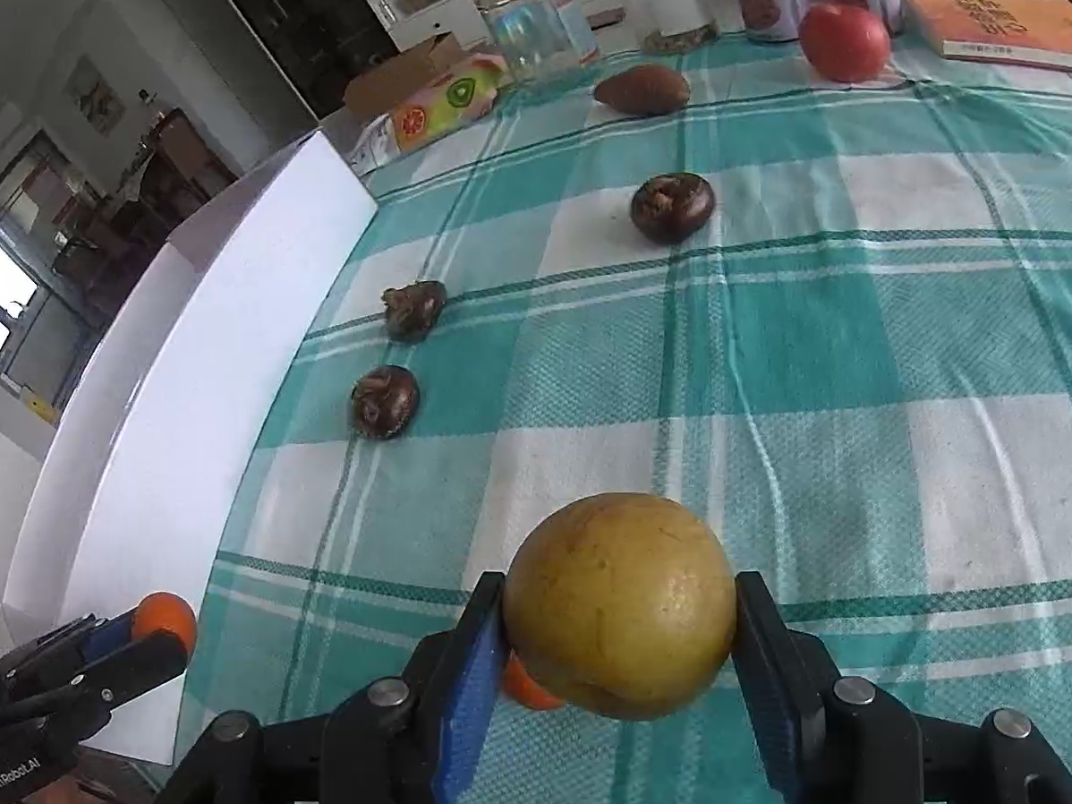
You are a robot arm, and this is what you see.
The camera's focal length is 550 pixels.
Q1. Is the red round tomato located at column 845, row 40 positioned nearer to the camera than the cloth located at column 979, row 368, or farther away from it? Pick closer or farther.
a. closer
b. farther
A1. b

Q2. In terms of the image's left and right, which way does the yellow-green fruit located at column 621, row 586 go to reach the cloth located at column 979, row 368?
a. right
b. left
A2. a

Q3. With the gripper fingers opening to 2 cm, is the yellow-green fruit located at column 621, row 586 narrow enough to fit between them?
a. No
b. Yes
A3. a

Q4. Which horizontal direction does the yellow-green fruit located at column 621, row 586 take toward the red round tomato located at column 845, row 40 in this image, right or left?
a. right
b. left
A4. a

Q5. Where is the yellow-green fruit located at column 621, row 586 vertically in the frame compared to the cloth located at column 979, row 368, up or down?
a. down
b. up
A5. a

